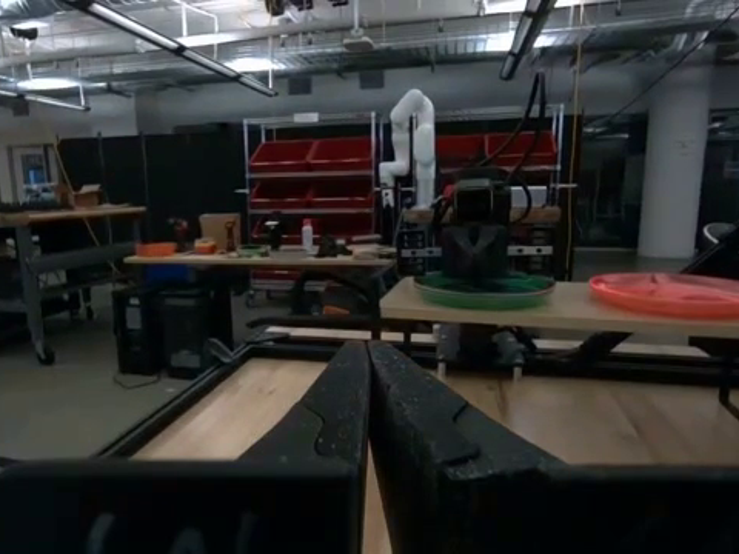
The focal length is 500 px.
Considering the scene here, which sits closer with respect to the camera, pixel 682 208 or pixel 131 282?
pixel 131 282

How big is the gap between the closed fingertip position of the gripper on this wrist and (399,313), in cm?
43.8

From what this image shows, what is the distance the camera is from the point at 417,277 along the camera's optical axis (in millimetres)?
615

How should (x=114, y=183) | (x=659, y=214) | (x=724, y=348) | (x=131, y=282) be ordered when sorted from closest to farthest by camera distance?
(x=724, y=348)
(x=131, y=282)
(x=114, y=183)
(x=659, y=214)

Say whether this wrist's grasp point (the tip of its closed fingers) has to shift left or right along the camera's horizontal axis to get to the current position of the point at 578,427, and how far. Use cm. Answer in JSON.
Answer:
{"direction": "right", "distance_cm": 23.7}

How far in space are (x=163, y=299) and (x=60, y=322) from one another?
188.4cm

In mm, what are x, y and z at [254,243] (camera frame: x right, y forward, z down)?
(-846, 3606, -242)

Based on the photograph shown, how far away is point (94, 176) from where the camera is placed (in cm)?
444.2

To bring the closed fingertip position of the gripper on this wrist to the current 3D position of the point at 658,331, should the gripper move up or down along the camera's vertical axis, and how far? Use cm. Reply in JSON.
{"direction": "down", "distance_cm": 3.1}

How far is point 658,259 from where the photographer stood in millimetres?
4911

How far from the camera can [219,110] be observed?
511.6 cm

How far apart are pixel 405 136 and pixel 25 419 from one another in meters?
2.569

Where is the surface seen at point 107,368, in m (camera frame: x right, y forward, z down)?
(-1.794, 3.252, 0.626)

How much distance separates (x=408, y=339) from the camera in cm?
83.2

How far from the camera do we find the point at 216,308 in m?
3.282

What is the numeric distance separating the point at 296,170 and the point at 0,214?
2168 millimetres

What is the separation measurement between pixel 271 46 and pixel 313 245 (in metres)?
2.573

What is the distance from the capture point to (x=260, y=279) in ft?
11.704

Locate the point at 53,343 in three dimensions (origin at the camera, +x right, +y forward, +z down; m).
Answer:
(-2.520, 3.750, 0.533)

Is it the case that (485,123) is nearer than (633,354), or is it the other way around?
(633,354)

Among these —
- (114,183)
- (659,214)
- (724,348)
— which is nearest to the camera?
(724,348)

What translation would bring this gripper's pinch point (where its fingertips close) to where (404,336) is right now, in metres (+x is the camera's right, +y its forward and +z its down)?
(0.055, 0.734, 0.079)

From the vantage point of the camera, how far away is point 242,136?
14.535 feet

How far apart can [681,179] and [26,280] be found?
18.441 feet

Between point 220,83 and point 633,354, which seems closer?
point 633,354

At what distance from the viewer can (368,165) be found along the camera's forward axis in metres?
4.016

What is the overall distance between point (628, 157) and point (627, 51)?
1.001m
